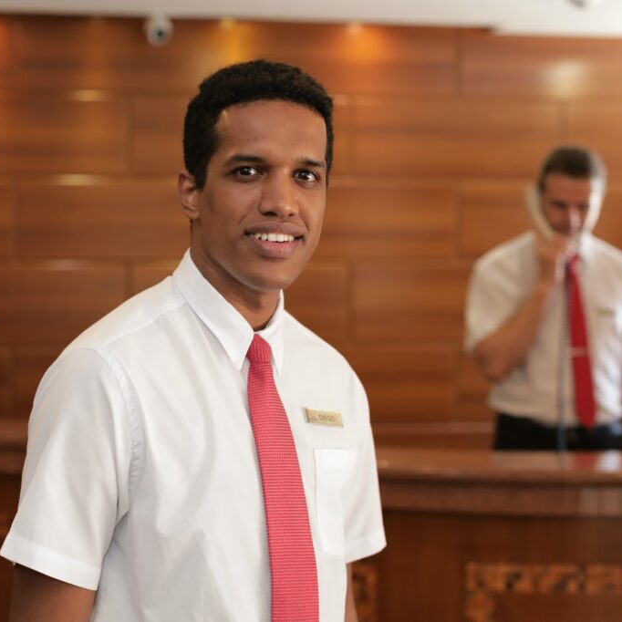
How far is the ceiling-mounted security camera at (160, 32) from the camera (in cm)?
578.5
